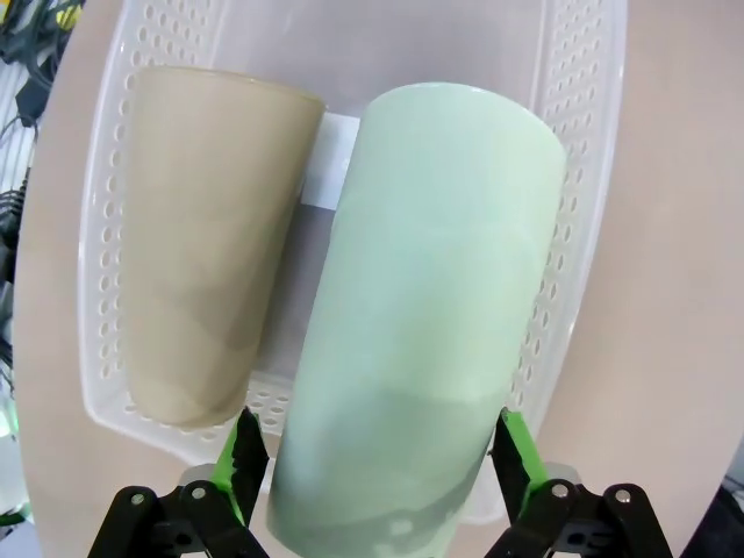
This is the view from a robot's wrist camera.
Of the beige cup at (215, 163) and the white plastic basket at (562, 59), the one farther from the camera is the white plastic basket.
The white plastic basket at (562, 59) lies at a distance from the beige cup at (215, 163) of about 0.187 m.
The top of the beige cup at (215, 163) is 0.105 m above the table.
